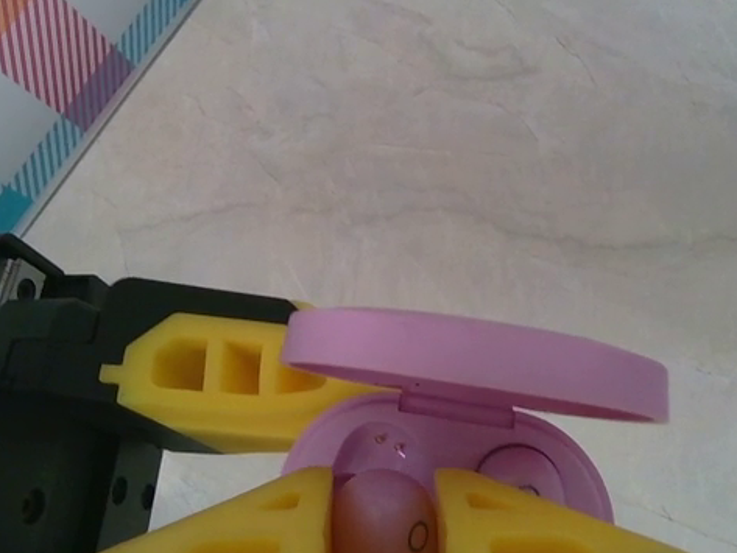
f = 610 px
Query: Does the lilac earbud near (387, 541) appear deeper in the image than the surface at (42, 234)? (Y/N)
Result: N
